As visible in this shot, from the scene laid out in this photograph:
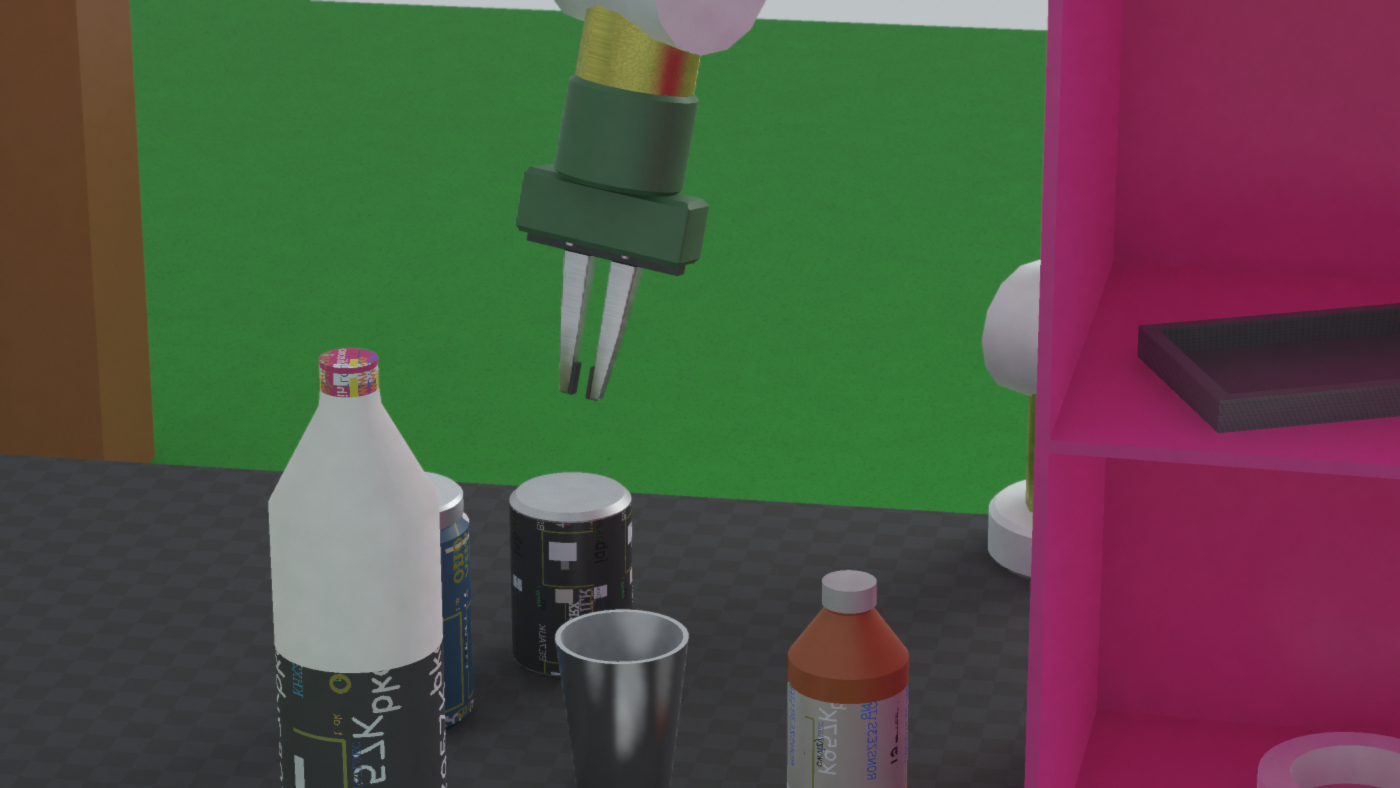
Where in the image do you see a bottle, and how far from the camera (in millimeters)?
(847, 693), 2072 millimeters

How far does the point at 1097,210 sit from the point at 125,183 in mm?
2652

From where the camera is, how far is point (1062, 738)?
206.6 cm

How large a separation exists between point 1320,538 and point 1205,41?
30.1cm

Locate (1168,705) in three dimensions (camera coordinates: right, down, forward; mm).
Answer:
(277, 184, 2243)

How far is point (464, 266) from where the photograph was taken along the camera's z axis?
213.44 inches

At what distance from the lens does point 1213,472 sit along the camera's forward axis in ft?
7.174

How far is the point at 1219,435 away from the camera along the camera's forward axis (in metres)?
1.899

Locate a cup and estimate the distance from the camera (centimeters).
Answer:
(622, 696), 210.6 centimeters

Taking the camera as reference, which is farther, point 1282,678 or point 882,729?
point 1282,678

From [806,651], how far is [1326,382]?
0.327 meters

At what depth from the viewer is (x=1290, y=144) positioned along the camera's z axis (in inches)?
83.11

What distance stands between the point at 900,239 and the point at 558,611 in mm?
3283

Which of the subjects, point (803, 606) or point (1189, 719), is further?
point (803, 606)

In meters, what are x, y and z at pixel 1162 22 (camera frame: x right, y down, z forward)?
(0.256, -0.206, 2.103)

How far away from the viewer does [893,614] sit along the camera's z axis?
2.403 meters

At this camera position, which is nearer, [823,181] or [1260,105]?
[1260,105]

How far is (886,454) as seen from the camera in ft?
15.496

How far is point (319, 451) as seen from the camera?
1.932 meters
